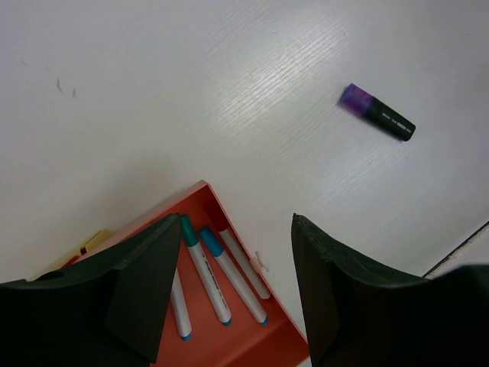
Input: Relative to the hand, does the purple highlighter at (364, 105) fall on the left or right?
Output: right
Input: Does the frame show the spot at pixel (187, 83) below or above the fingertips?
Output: above
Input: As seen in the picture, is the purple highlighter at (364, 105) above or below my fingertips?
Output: above
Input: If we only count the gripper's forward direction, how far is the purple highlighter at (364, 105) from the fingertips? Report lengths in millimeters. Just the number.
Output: 218
